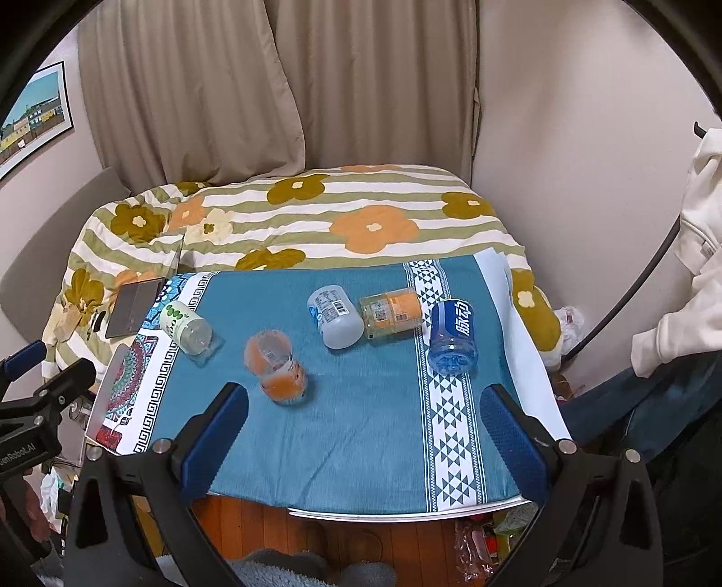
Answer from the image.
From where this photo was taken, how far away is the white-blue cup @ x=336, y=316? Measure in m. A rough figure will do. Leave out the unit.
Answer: 0.35
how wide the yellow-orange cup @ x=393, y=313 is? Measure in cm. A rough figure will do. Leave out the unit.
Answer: 8
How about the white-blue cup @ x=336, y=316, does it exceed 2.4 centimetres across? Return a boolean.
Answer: True
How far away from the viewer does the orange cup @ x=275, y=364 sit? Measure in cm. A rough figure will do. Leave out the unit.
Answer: 28
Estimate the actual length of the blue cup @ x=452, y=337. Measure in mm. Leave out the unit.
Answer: 104
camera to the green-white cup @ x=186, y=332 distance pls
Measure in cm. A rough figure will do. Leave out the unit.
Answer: 35
